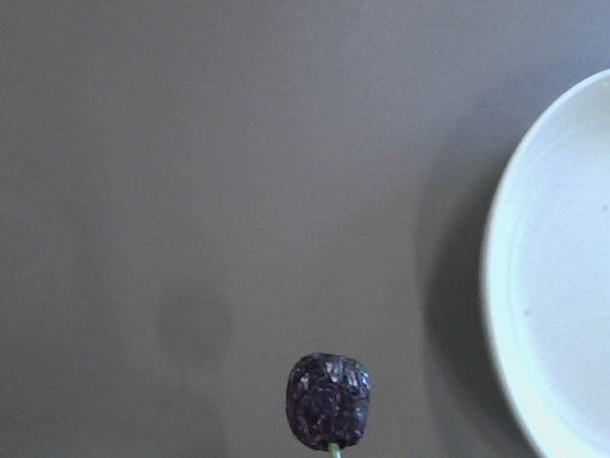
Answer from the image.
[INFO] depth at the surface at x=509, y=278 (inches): 12.0
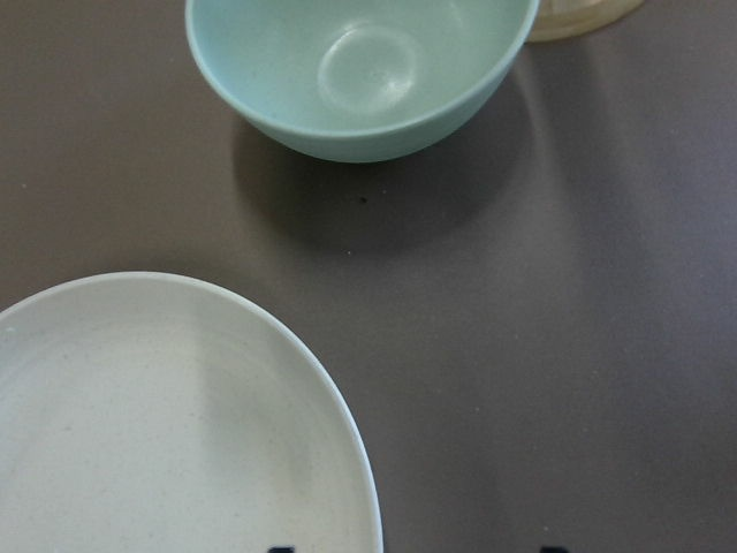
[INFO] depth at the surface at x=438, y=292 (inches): 8.7
